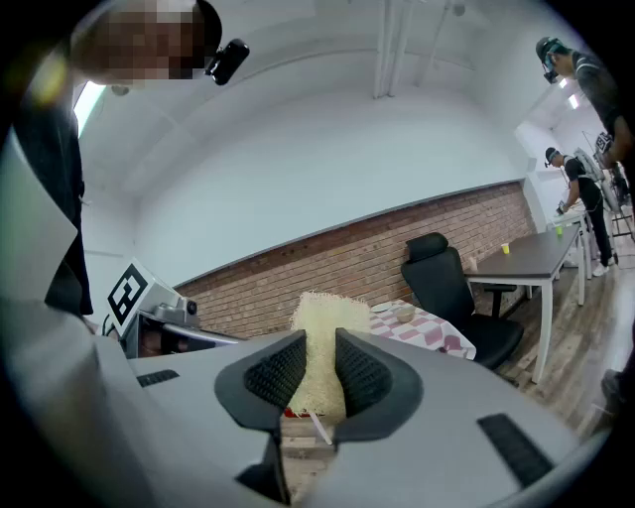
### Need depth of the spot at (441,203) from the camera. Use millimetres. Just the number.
1163

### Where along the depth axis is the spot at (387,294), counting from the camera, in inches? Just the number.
45.2

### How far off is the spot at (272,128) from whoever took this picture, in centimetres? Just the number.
120.5

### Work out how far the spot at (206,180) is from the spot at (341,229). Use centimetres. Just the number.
146.5

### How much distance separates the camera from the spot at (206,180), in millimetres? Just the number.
1241

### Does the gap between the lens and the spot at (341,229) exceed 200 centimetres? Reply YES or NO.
NO.

